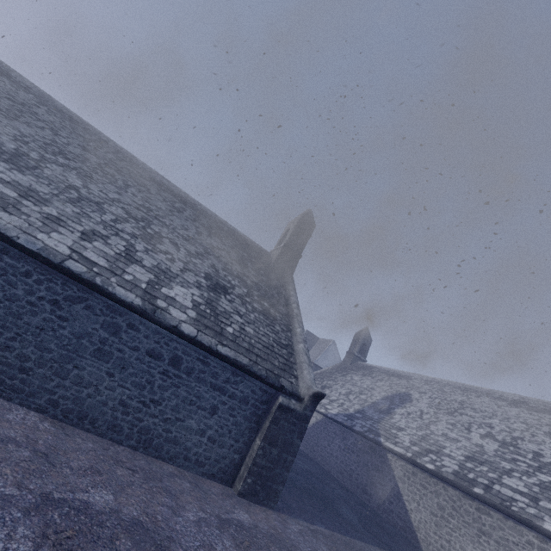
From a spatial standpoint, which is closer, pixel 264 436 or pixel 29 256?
pixel 29 256

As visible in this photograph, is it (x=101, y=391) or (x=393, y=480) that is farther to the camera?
(x=393, y=480)

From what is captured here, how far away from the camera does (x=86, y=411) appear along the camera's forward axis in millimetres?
6297

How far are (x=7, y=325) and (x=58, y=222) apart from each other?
279cm

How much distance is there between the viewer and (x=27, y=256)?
625cm

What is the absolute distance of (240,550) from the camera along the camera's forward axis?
5027 mm

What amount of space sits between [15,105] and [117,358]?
10.6m

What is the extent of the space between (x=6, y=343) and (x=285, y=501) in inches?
338

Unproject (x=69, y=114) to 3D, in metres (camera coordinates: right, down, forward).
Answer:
(-9.38, -7.30, 12.53)

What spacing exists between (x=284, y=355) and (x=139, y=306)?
494cm

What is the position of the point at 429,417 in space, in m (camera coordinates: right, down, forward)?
(9.20, 8.47, 16.48)

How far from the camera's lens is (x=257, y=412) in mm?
7969

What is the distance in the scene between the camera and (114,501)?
4.54 metres

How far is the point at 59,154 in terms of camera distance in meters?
9.48

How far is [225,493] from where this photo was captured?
688 centimetres

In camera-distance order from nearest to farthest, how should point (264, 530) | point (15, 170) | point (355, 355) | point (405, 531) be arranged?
point (264, 530) < point (15, 170) < point (405, 531) < point (355, 355)

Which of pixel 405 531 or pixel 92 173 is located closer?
pixel 92 173

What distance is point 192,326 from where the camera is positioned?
7605mm

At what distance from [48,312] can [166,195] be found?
795 centimetres

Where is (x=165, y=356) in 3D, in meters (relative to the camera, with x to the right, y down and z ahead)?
(-2.85, 2.11, 7.15)

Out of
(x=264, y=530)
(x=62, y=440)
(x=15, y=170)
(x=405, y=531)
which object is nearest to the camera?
(x=62, y=440)

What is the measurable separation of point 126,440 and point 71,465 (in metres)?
1.79

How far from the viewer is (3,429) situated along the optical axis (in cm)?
482
